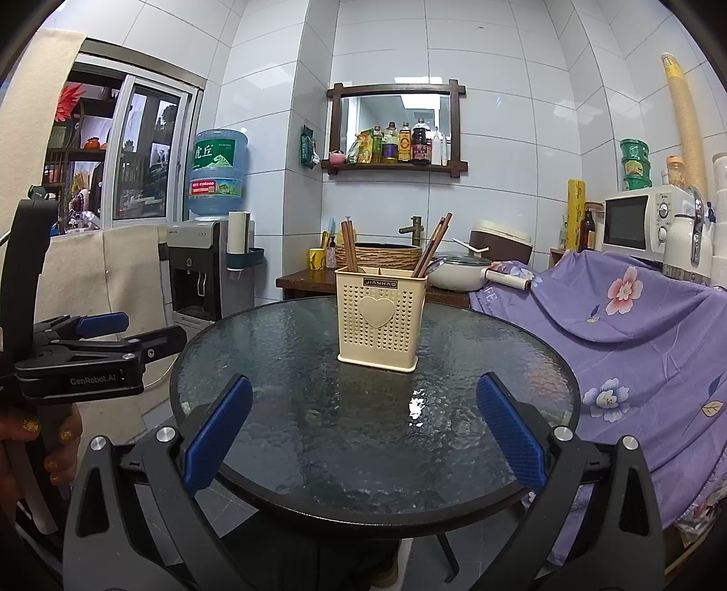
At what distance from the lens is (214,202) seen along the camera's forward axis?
40.05 inches

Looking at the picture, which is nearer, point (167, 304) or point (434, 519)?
point (434, 519)

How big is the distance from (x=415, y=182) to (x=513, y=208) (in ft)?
1.762

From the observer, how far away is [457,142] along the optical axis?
4.049 feet

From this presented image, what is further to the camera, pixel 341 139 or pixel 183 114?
pixel 341 139

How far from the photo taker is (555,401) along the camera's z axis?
332 millimetres

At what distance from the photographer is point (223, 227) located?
992mm

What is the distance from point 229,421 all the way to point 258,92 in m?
1.513

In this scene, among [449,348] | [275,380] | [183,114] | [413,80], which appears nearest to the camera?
[275,380]

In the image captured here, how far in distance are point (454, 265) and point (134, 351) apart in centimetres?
98.3

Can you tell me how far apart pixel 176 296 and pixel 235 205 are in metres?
0.497

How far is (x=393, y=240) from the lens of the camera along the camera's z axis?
1.468 metres

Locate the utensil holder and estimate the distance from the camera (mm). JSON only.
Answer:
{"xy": [380, 318], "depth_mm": 432}

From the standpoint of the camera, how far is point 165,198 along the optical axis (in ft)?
3.415

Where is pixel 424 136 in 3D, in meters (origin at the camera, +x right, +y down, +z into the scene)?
(0.304, -0.778, 1.207)

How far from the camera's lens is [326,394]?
0.372m

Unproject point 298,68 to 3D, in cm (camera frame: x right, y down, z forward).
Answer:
(-31.2, -108.7, 100.5)

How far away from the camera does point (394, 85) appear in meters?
1.216
